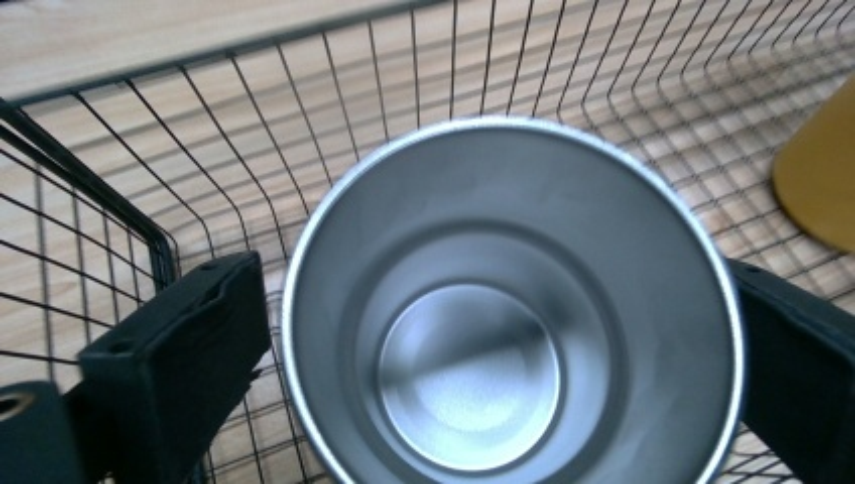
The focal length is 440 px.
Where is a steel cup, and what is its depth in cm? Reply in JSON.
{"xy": [509, 313], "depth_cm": 15.7}
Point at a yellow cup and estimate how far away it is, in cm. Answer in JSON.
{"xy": [819, 176], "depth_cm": 15.7}
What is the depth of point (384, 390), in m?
0.14
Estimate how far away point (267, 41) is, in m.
0.12
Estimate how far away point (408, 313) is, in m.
0.16
